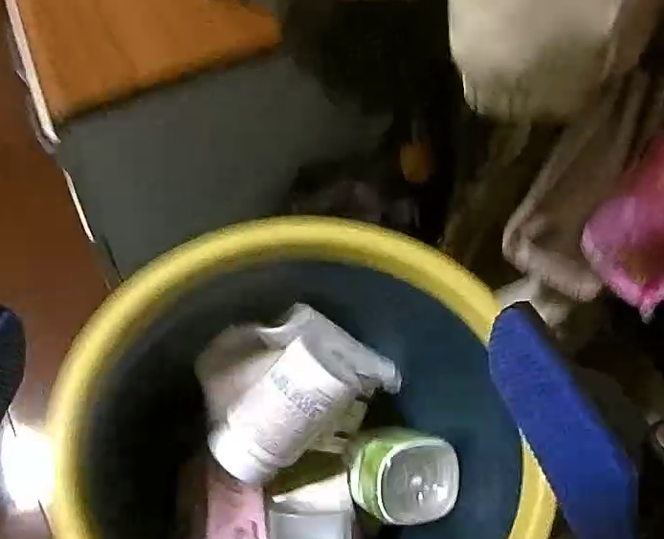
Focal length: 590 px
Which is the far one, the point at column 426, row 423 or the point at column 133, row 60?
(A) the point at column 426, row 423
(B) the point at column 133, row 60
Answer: B
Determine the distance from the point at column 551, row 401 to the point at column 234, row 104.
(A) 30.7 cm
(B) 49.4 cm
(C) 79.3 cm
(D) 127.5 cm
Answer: B
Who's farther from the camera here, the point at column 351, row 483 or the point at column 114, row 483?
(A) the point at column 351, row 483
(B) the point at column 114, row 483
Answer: A
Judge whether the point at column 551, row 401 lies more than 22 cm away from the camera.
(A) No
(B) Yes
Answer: A
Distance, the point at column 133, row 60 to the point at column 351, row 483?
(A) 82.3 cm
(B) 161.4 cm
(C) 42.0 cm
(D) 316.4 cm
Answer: C
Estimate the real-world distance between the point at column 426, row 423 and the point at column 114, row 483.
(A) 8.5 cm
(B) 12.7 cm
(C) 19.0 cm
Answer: C
